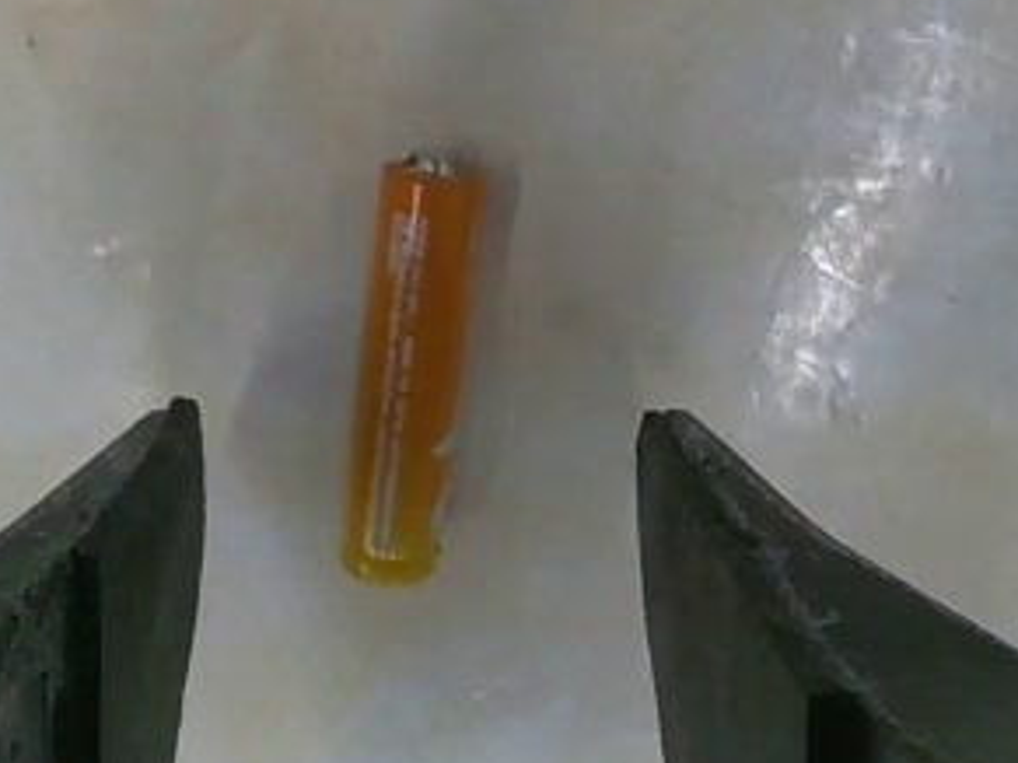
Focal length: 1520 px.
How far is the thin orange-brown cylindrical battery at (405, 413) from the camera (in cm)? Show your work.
True span ≈ 4.4 cm
Edge pixels: (384, 583), (437, 156)
Span in pixels = sqrt((437 - 384)^2 + (583 - 156)^2) = 430 px
Distance from the camera = focal length * true span / span in pixels = 1520 * 4.4 / 430 = 15.6 cm
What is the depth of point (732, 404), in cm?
16.0
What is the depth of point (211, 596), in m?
0.165
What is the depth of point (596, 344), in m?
0.158
